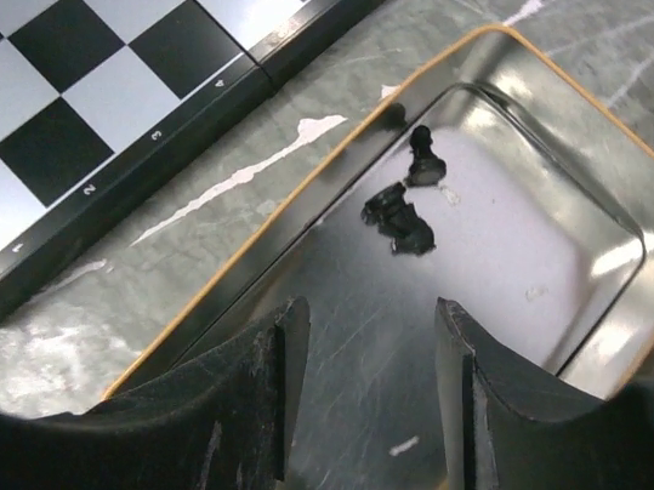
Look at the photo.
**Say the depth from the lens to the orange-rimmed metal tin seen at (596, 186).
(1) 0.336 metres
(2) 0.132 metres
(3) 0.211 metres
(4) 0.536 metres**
3

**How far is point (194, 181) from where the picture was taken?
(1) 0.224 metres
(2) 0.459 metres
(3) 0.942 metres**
1

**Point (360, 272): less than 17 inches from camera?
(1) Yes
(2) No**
1

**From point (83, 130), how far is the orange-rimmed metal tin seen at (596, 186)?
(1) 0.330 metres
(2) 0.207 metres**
2

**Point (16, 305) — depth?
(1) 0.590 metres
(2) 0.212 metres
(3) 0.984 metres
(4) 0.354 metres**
2

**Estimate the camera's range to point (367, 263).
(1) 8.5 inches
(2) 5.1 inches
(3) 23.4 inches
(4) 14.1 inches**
1

